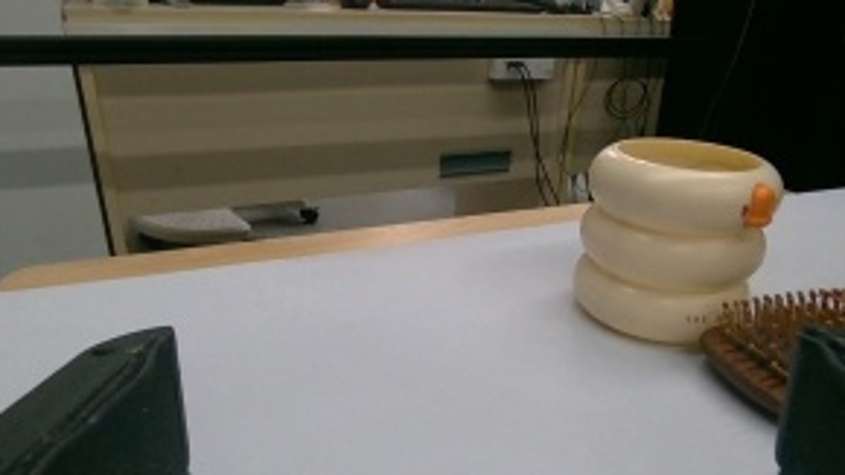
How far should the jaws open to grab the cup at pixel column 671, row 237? 10.1cm.
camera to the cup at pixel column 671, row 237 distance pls 34.9cm.
